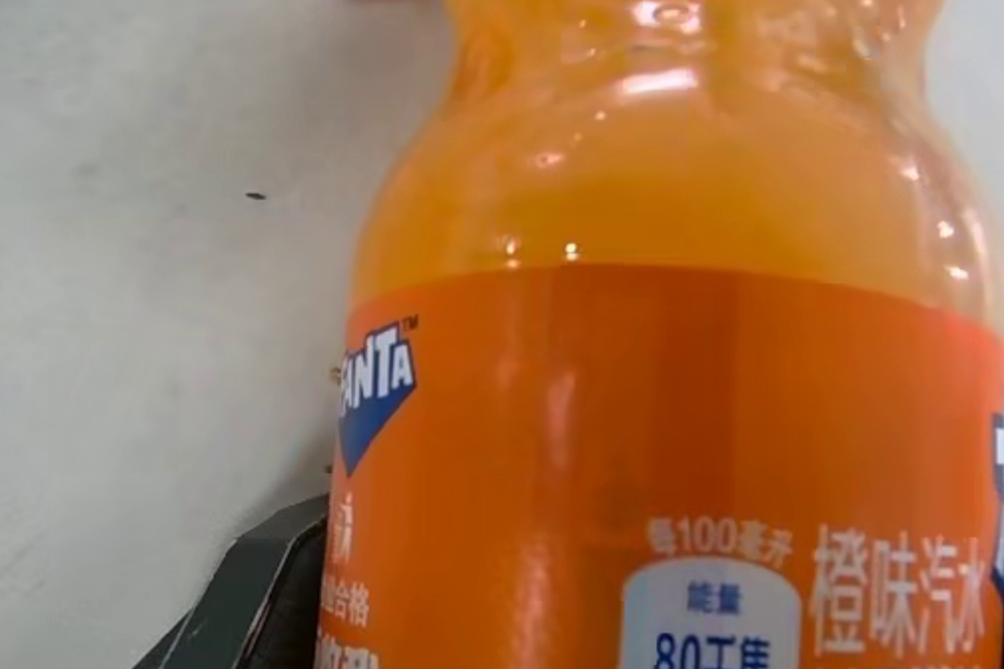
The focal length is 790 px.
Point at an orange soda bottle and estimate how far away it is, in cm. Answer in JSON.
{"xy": [673, 504], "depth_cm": 5.7}
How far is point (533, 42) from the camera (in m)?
0.07
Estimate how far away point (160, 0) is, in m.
0.10
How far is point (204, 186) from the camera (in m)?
0.10
